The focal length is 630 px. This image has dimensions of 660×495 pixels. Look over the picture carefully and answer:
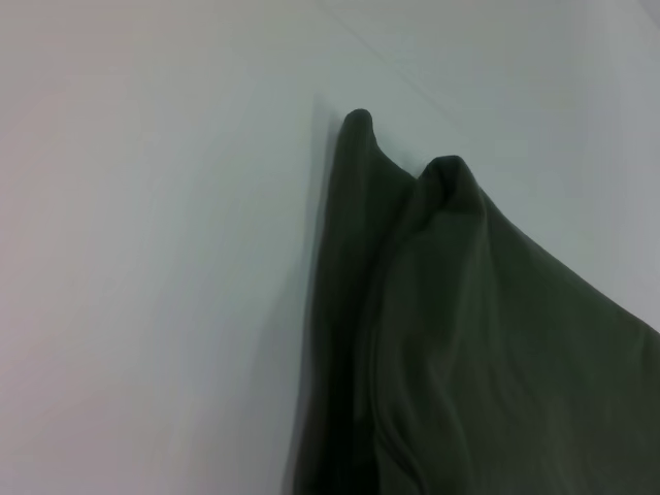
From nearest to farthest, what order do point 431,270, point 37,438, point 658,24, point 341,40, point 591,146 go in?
point 37,438 < point 431,270 < point 341,40 < point 591,146 < point 658,24

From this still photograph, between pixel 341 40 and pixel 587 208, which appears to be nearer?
pixel 341 40

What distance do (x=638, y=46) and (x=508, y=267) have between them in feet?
1.99

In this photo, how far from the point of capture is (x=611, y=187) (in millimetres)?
504

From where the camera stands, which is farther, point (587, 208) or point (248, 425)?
point (587, 208)

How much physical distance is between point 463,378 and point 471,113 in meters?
0.20

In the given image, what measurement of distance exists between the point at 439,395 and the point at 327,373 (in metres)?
0.04

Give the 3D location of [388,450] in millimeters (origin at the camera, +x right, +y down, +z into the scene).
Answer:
(20, 61, 195)

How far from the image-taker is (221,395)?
0.636 feet

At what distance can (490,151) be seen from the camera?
0.38 m

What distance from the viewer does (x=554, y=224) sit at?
0.40 meters

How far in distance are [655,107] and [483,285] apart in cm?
54.9

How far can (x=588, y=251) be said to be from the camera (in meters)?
0.42

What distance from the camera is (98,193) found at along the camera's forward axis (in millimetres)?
191

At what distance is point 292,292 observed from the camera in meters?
0.23

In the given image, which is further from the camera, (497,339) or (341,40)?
(341,40)

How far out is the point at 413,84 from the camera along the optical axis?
1.145 feet

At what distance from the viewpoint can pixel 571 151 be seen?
1.565 ft

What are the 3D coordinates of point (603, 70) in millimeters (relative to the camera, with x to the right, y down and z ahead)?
(275, -178, 623)

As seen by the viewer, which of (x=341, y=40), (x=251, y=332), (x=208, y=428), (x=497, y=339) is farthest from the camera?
(x=341, y=40)

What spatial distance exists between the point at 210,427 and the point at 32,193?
0.08 meters

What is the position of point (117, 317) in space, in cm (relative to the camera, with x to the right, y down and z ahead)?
(-5.9, 1.9, 18.0)

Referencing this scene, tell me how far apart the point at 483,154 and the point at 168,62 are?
0.21 metres
